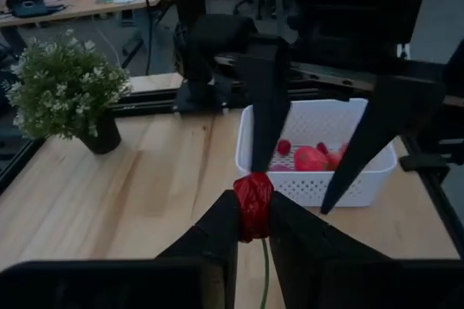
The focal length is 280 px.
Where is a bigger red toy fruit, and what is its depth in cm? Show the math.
Location: (309, 159)
Edges: (294, 158), (326, 158)
Apparent size = 326 - 294 = 32 px
True size ≈ 4.7 cm
Depth = focal length × true size / apparent size = 280 × 4.7 / 32 = 41.1 cm
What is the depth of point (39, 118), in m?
0.440
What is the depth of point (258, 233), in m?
0.101
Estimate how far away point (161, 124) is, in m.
0.601
